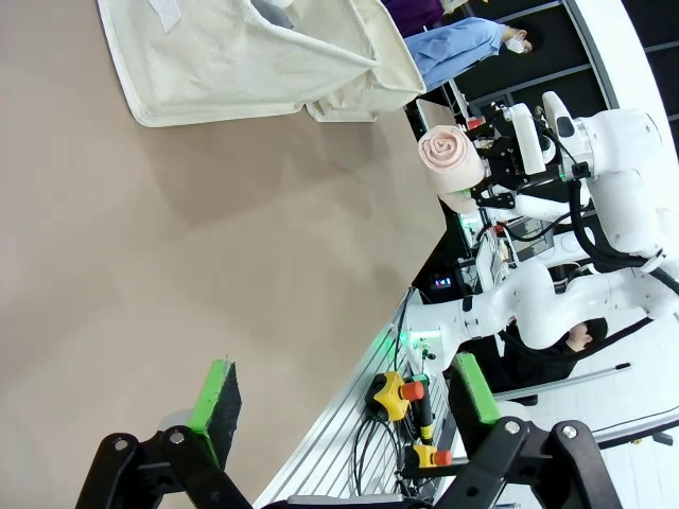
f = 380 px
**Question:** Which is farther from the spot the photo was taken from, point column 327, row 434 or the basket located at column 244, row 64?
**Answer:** point column 327, row 434

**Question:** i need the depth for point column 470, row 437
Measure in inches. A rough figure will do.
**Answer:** 4 inches

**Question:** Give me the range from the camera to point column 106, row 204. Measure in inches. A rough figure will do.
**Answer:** 9 inches

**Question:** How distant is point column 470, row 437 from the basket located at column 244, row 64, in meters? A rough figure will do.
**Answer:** 0.28 meters

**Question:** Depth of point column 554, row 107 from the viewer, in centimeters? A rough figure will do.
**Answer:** 44 centimeters

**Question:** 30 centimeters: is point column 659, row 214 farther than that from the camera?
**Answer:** yes

